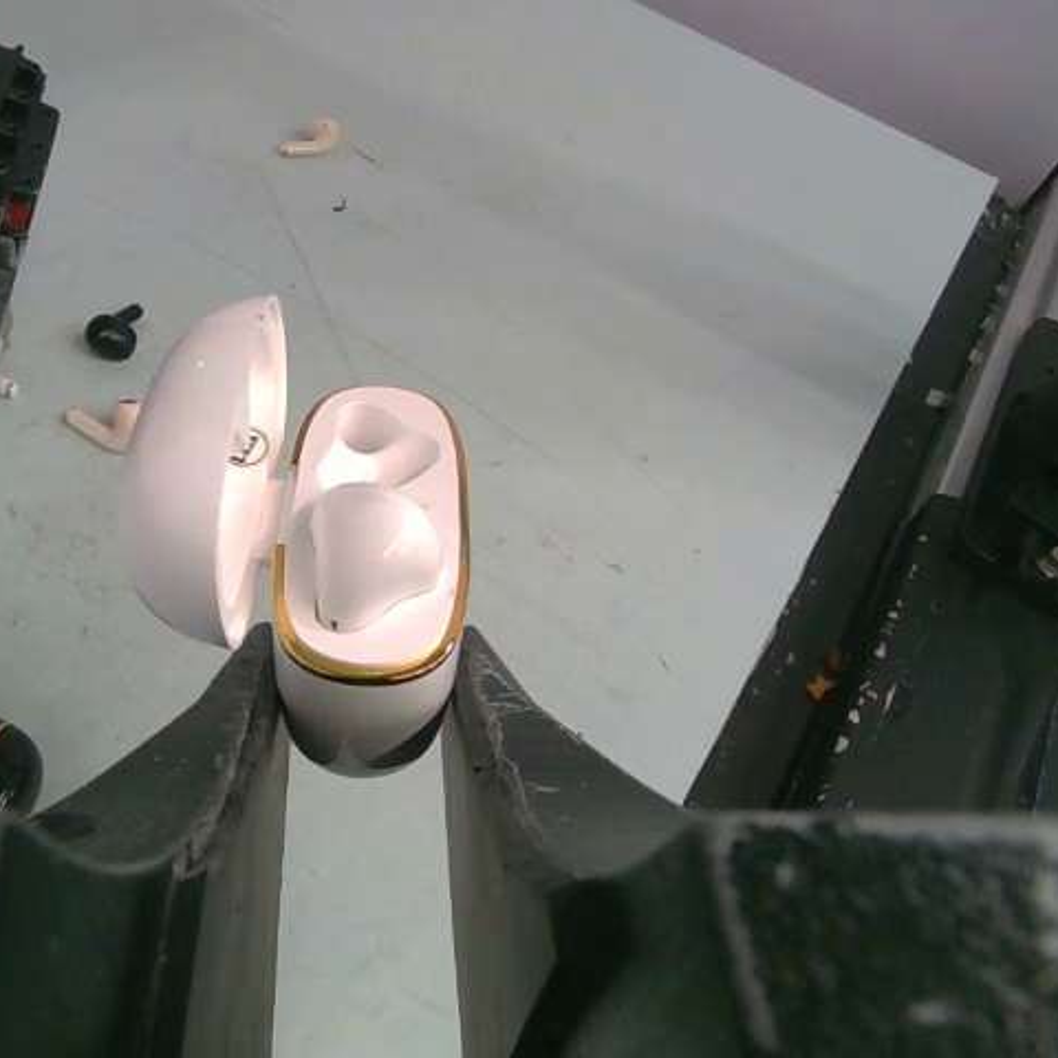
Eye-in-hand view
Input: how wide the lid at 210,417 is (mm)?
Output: ~17mm
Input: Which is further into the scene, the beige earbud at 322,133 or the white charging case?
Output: the beige earbud
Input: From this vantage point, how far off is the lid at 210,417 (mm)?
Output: ~105mm
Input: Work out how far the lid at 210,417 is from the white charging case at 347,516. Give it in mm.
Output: ~19mm
